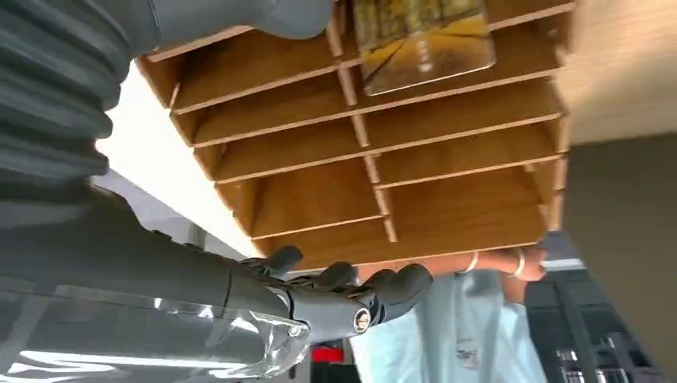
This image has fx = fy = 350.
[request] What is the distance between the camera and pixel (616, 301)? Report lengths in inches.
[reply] ~7.9 in.
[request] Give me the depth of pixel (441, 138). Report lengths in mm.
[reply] ~182 mm.
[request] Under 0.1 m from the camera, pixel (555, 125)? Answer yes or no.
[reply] No.
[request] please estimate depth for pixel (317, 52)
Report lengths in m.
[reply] ~0.171 m.
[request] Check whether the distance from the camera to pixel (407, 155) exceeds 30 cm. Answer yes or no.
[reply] No.
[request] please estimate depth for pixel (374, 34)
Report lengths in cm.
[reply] ~15.5 cm.
